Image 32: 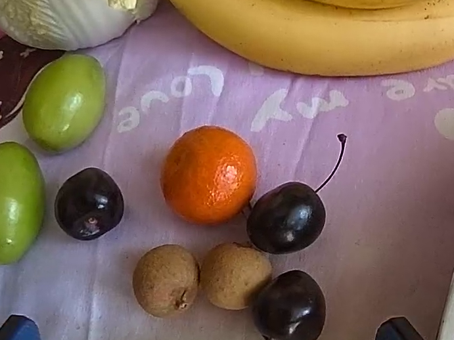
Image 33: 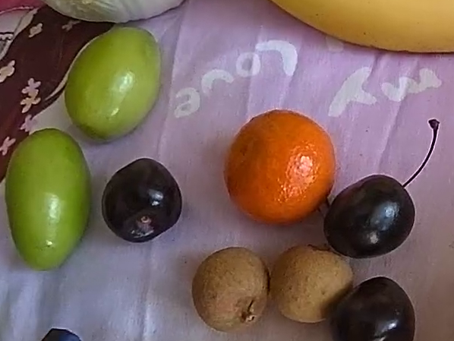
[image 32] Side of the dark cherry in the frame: left.
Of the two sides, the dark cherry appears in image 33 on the left.
